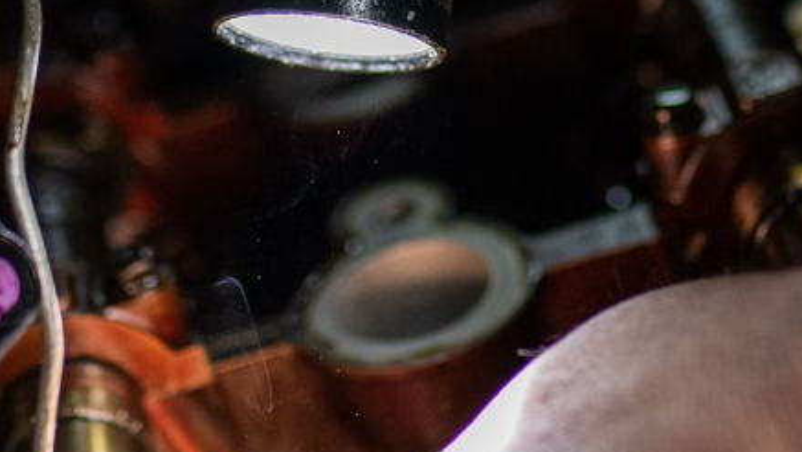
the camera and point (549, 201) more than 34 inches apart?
no
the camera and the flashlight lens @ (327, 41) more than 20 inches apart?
no
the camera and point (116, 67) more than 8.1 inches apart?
yes
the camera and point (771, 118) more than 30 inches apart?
no
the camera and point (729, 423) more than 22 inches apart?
no
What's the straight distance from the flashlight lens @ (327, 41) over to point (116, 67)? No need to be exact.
10 centimeters
